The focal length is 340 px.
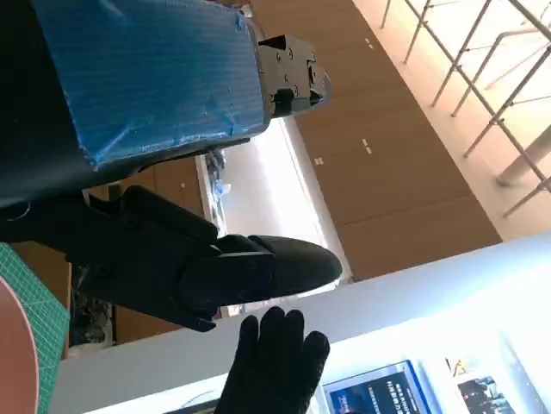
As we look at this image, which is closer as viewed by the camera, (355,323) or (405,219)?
(355,323)

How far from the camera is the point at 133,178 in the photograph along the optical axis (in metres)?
2.126

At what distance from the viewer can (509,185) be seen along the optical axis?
8.594ft

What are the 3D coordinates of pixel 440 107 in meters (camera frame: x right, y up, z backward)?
(1.473, 0.902, -2.976)

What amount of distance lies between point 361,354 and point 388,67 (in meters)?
2.235

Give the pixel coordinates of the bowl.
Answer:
(10, 354)

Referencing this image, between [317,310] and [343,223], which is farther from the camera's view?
[343,223]

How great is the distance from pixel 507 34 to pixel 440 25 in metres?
0.699

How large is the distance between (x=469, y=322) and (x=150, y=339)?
3.145 ft

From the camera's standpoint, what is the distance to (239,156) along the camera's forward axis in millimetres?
2637

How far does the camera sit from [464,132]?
2.845 metres

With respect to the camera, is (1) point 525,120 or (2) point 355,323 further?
(1) point 525,120

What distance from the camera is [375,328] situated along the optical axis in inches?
36.75

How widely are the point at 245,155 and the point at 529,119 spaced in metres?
2.336

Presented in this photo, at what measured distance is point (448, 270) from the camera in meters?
1.019

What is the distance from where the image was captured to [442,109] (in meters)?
2.966

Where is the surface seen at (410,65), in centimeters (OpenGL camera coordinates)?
(129.7, 137.4, -320.2)

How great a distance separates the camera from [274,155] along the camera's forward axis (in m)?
2.612
